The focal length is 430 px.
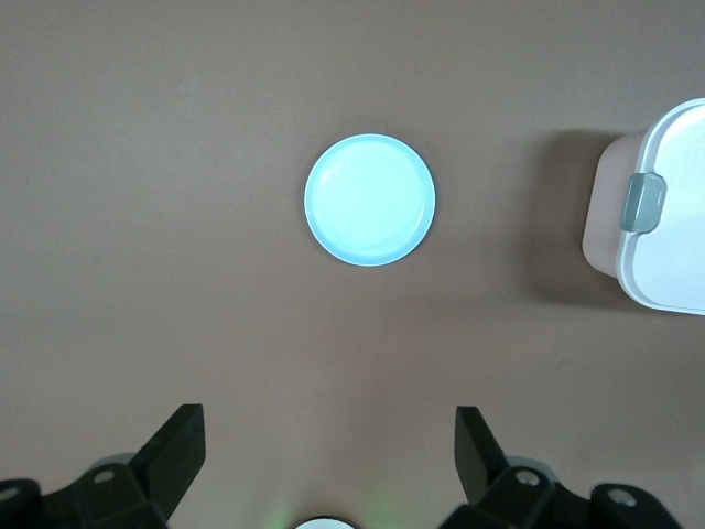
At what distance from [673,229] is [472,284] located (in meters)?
0.258

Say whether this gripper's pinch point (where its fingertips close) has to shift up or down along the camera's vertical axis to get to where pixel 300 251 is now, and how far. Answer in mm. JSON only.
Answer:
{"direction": "up", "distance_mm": 88}

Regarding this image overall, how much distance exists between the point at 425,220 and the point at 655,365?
0.439m

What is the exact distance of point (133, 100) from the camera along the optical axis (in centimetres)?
59.3

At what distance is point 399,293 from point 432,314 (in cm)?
6.1

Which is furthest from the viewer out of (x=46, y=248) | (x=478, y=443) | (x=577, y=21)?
(x=46, y=248)

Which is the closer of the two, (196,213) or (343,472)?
(196,213)

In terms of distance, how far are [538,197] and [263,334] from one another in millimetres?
457

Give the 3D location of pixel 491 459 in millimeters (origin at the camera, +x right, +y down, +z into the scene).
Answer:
(37, 52, 115)

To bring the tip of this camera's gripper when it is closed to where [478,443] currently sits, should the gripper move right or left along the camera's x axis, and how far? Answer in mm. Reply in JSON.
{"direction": "right", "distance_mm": 46}

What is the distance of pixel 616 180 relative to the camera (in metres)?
0.535

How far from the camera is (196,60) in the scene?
58.3 centimetres

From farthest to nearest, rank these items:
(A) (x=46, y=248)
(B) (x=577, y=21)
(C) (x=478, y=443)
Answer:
(A) (x=46, y=248) → (B) (x=577, y=21) → (C) (x=478, y=443)

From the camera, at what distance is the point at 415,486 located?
707 millimetres

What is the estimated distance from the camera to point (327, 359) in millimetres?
664

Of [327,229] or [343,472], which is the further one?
[343,472]

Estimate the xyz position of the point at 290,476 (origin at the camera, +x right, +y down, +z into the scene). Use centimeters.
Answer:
(-10.8, 34.2, 70.2)

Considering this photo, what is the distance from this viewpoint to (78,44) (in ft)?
1.900

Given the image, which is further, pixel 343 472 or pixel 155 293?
pixel 343 472

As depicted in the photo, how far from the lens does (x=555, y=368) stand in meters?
0.669

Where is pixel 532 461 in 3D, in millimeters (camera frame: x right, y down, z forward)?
(291, 316, 699)

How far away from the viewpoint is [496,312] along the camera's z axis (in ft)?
2.139

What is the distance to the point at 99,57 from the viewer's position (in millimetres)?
582

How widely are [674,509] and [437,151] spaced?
2.364 ft

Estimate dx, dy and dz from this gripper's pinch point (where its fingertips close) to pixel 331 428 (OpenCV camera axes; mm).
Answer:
(-30, 193, 522)

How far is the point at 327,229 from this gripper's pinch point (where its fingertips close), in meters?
0.473

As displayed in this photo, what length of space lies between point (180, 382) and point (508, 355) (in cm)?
51.7
